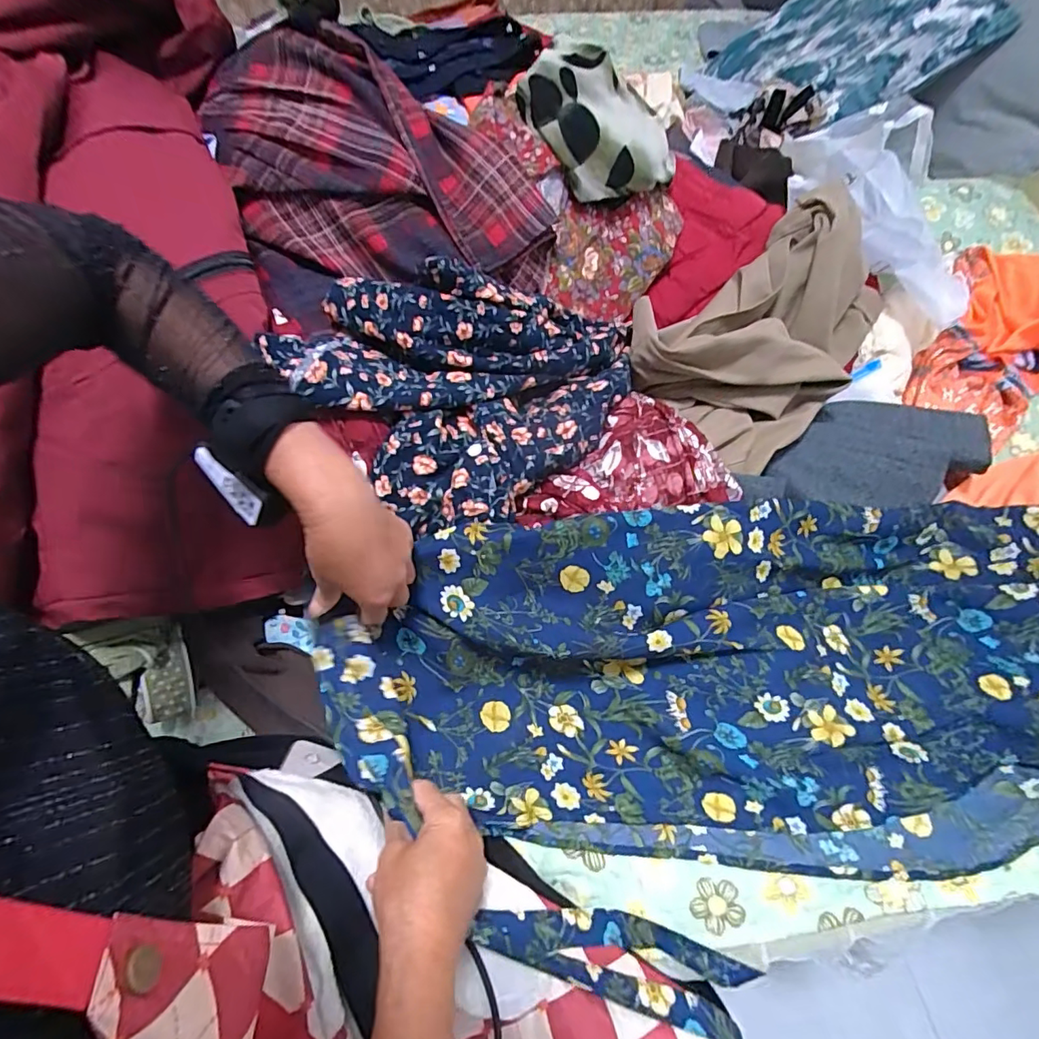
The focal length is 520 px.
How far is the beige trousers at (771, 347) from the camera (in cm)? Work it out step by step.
Edge pixels: (634, 385), (862, 240)
Actual size ≈ 29.8 cm
Size in pixels = √((862 - 634)² + (385 - 240)²) = 270 px
Depth = focal length × actual size / size in pixels = 520 × 29.8 / 270 = 57.4 cm
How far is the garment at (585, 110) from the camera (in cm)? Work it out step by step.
Edge pixels: (554, 41), (653, 189)
Actual size ≈ 20.4 cm
Size in pixels = √((653 - 554)² + (189 - 41)²) = 178 px
Depth = focal length × actual size / size in pixels = 520 × 20.4 / 178 = 59.6 cm
